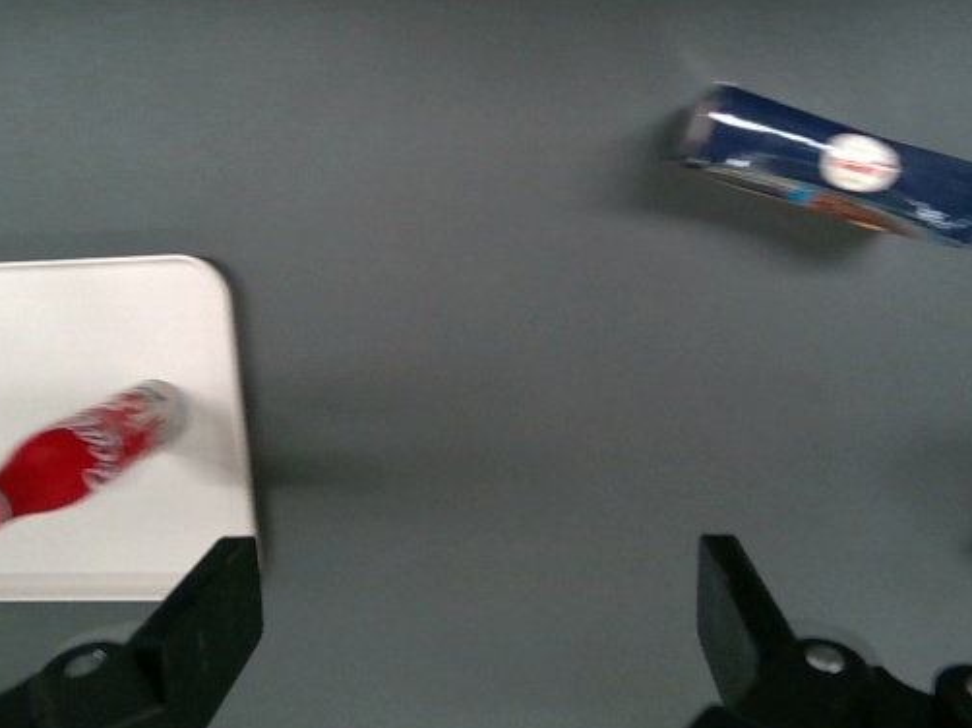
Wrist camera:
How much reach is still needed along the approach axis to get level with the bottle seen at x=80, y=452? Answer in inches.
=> Roughly 11.2 inches.
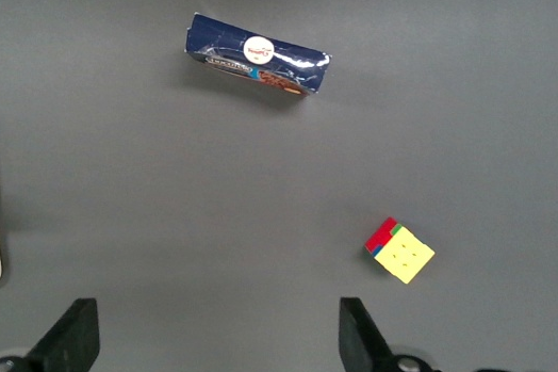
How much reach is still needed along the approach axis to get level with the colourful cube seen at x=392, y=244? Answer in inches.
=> Roughly 14.4 inches.
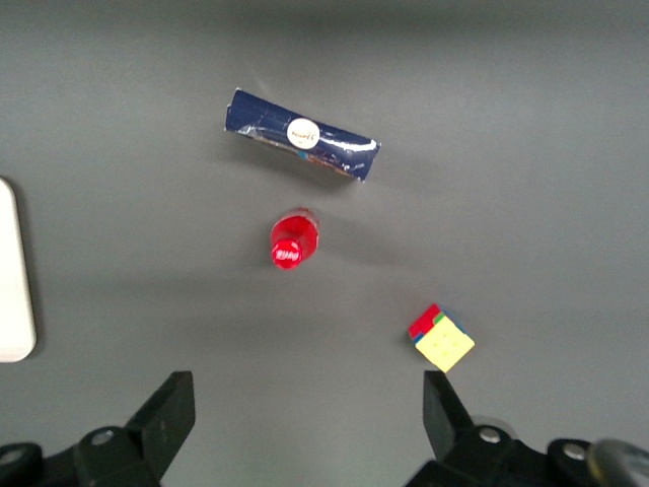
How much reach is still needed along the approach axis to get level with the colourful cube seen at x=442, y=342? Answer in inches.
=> Roughly 13.5 inches.
